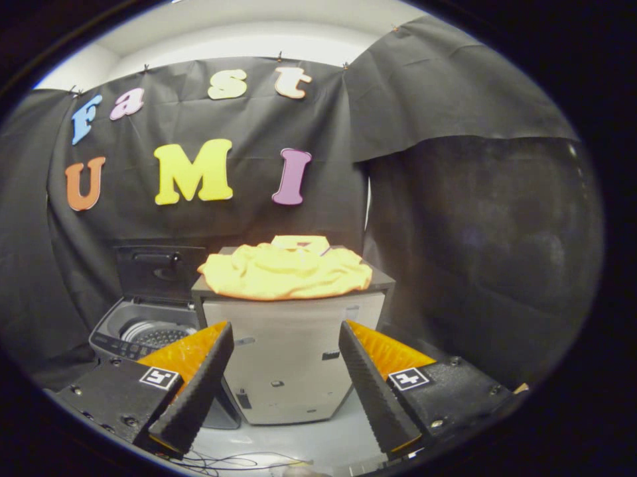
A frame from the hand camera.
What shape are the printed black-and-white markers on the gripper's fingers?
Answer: The printed markers are square.
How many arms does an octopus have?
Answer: An octopus has eight arms.
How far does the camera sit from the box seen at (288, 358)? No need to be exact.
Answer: 371 mm
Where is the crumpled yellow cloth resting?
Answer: The yellow cloth is on top of the cabinet in the middle.
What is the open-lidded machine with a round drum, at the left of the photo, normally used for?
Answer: It is normally used for washing clothes.
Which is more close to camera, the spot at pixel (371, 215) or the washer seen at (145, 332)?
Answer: the washer seen at (145, 332)
